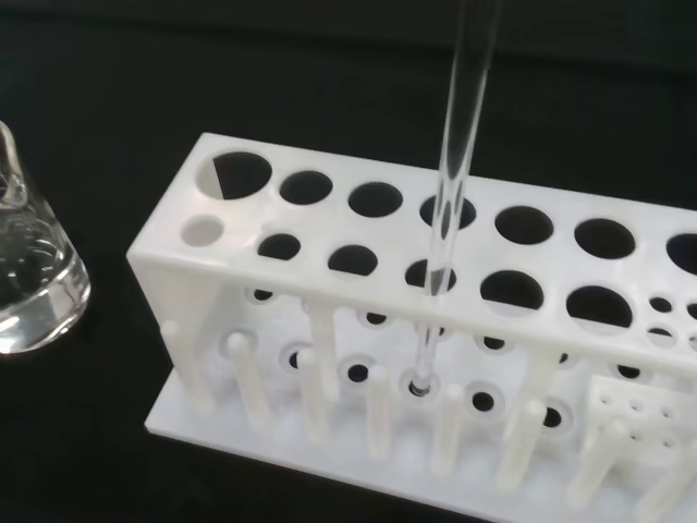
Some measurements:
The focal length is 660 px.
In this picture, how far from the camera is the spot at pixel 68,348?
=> 32.3 centimeters
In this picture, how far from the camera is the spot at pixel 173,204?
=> 25.9 centimeters
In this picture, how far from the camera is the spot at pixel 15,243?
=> 30.4 centimeters
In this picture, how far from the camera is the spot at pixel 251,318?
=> 32.5 centimeters
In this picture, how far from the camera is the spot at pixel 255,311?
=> 32.8 centimeters
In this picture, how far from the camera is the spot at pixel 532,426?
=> 22.9 centimeters
